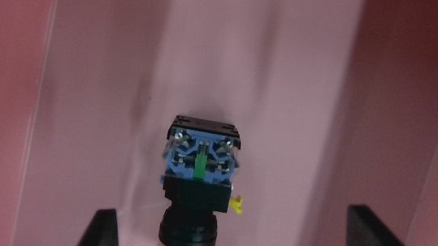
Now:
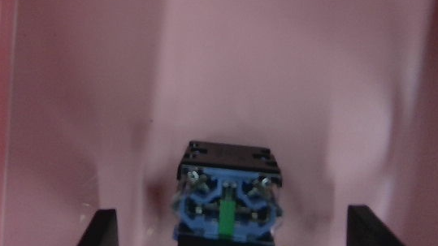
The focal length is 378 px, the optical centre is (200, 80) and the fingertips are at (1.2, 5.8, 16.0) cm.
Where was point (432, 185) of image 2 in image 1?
[349, 159]
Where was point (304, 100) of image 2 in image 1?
[262, 91]
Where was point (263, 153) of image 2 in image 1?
[229, 126]
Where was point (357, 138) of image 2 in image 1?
[297, 122]
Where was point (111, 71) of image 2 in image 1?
[123, 57]
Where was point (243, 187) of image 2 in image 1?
[213, 146]
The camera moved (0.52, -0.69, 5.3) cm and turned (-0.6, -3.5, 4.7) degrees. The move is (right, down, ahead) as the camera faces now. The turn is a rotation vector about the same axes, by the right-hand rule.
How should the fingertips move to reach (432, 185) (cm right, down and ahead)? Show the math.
Same point in image 1: (349, 159)
Lens distortion: small
Corrected for the turn = (349, 159) rotated by (0.6, 3.5, -4.7) degrees = (382, 143)
Disparity in x = 382 - 432 = -50 px
Pixels from centre = 382 - 200 = 182 px
Depth = (focal length * move right - pixels from centre * move ahead) / disparity = (378 * 0.52 - 182 * 5.3) / (-50) = (196.56 - 964.6) / (-50) = -768.04 / (-50) = 15.4 cm
Right of the camera = (x - centre x) * depth / focal length = (432 - 200) * 15.4 / 378 = 9.5 cm
Down from the camera = (y - centre y) * depth / focal length = (185 - 80) * 15.4 / 378 = 4.3 cm
Offset = (right, down, depth) - fingertips = (9.5, 4.3, 15.4) - (1.2, 5.8, 16.0) = (8.3, -1.5, -0.6) cm
Is that point where the fingertips would close? no
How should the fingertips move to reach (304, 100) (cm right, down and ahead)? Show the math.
Same point in image 1: (262, 91)
Lens distortion: small
Corrected for the turn = (262, 91) rotated by (0.6, 3.5, -4.7) degrees = (286, 81)
Disparity in y = 81 - 100 = -19 px
Pixels from centre = 81 - 80 = 1 px
Depth = (focal length * move down - pixels from centre * move ahead) / disparity = (378 * (-0.69) - 1 * 5.3) / (-19) = (-260.82 - 5.3) / (-19) = -266.12 / (-19) = 14.0 cm
Right of the camera = (x - centre x) * depth / focal length = (304 - 200) * 14.0 / 378 = 3.9 cm
Down from the camera = (y - centre y) * depth / focal length = (100 - 80) * 14.0 / 378 = 0.7 cm
Offset = (right, down, depth) - fingertips = (3.9, 0.7, 14.0) - (1.2, 5.8, 16.0) = (2.7, -5.1, -2.0) cm
Is that point where the fingertips would close? no
